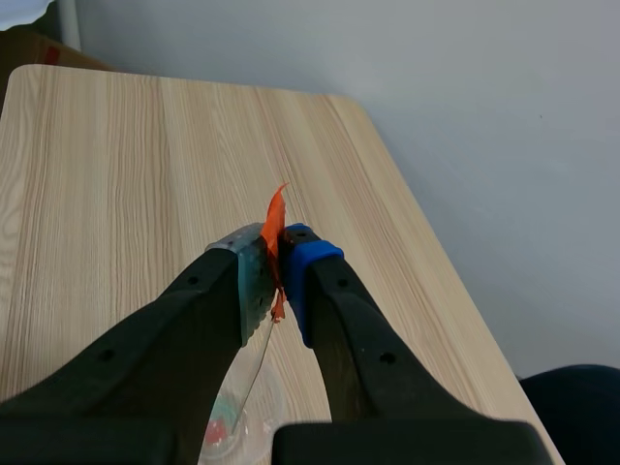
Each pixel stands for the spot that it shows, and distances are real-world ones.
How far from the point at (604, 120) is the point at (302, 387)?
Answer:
72.1 cm
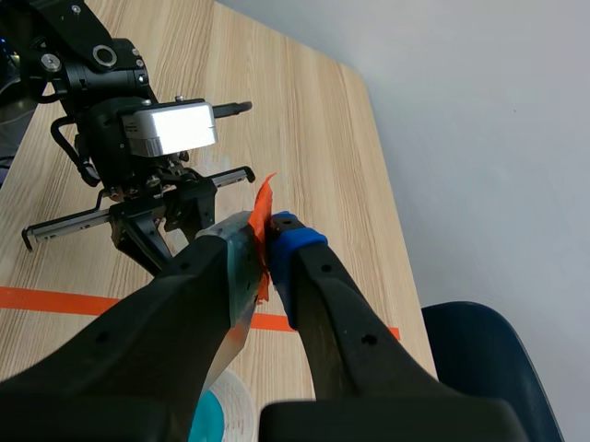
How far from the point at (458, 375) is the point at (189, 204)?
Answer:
56.3 cm
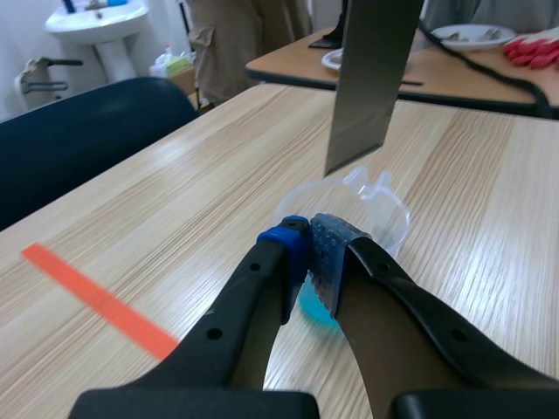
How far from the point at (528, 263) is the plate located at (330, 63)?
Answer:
57.4 cm
